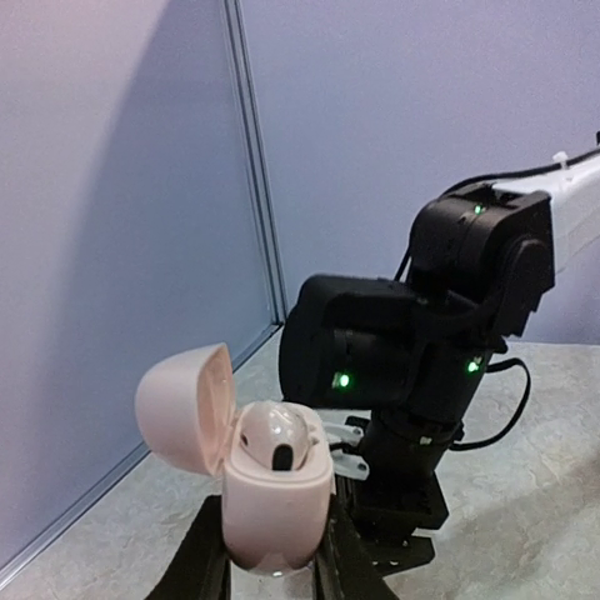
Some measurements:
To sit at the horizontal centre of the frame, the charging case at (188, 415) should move right.
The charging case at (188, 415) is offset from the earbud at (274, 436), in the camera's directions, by 15 mm to the left, 4 mm up and 2 mm back.
